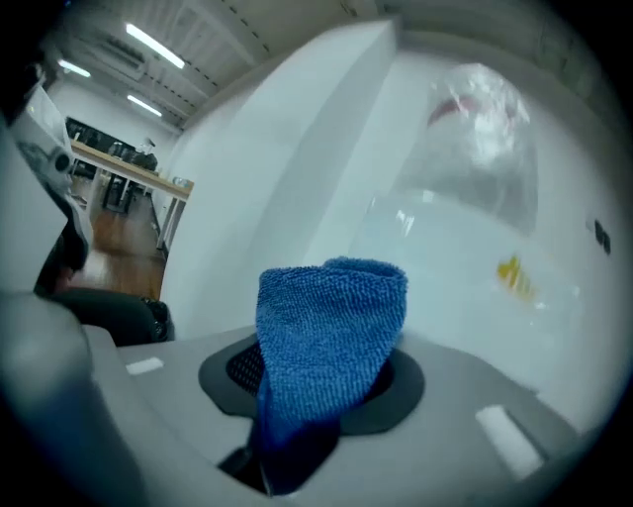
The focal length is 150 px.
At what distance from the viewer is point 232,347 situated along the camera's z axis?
6.3 centimetres

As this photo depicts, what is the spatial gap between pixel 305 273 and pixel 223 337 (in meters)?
0.060

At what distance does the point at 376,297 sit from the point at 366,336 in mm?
18

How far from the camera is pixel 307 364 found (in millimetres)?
60

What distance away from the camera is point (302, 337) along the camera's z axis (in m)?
0.066

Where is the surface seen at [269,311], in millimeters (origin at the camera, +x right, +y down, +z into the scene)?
(-23, 31, 72)

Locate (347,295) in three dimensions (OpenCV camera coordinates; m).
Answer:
(0.015, 0.020, 0.064)

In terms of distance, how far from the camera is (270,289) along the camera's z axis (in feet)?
0.241

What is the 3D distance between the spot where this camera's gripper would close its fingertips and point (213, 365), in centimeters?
7.0

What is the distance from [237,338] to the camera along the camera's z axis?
71mm

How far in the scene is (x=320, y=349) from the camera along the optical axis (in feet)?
0.204

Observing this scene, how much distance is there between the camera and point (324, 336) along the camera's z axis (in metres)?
0.064

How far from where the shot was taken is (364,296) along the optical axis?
0.206 feet

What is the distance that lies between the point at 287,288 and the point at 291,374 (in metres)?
0.042

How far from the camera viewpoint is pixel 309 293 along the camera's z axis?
0.069 meters

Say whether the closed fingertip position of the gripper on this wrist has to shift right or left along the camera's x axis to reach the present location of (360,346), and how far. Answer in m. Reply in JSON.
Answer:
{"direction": "right", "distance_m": 0.028}

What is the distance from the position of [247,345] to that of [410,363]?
0.082 meters

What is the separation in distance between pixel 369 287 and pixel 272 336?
0.171ft

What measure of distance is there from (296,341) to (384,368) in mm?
48

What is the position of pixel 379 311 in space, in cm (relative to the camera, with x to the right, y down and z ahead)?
(2.9, 2.8, 6.2)

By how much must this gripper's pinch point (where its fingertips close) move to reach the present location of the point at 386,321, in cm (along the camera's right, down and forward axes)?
(3.9, -2.2, -4.7)
